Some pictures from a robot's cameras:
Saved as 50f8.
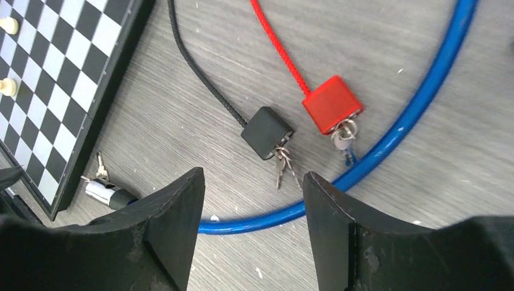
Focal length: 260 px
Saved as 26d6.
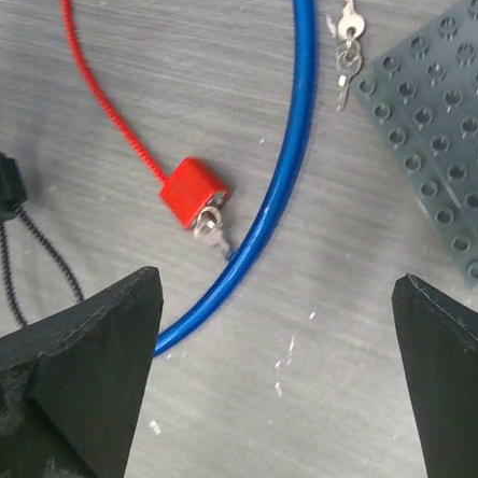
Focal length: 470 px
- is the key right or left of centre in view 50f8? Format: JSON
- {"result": "left"}
